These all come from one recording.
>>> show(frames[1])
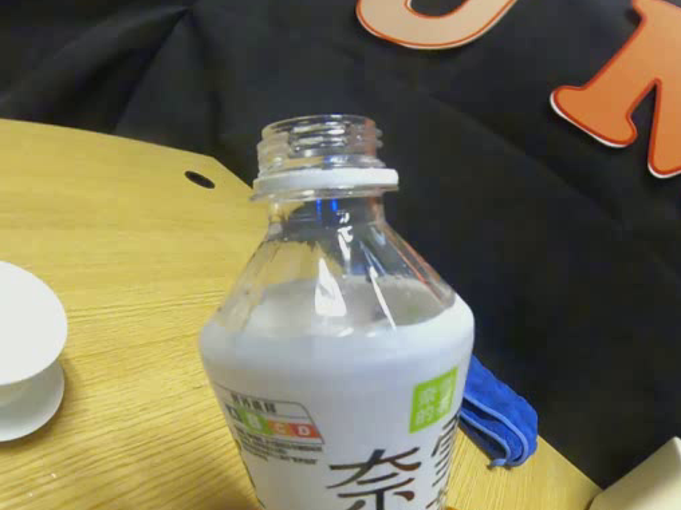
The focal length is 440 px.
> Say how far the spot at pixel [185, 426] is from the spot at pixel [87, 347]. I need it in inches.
about 3.5 inches
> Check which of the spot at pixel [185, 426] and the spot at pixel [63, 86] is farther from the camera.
the spot at pixel [63, 86]
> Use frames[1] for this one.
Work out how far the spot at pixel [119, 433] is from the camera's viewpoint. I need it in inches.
about 7.6 inches
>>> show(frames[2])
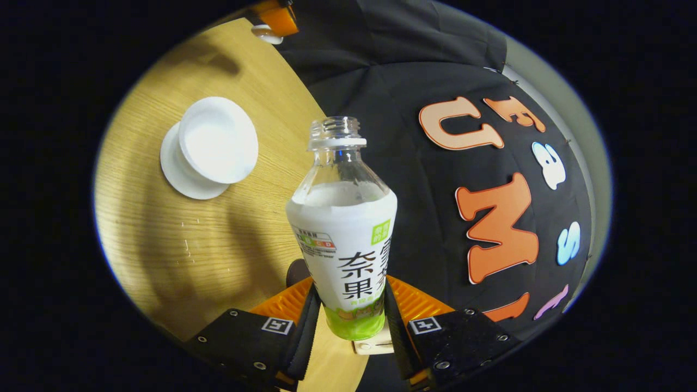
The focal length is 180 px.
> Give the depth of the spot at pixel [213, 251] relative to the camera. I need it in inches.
about 5.0 inches
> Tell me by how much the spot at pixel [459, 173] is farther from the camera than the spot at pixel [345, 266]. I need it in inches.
about 15.2 inches
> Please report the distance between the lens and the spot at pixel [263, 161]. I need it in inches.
about 9.6 inches
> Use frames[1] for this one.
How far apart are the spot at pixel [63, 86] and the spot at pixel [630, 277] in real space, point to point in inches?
about 39.7 inches
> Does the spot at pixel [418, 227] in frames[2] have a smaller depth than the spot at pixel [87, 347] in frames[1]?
no
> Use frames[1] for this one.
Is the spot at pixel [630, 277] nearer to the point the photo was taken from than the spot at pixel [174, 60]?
yes
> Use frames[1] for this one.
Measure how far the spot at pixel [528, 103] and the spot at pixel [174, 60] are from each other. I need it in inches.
about 26.1 inches
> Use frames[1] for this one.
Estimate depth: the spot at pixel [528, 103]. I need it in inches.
about 18.4 inches
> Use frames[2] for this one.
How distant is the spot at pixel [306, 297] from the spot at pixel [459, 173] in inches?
about 21.6 inches
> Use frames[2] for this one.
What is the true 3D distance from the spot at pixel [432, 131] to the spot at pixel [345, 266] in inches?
about 23.1 inches
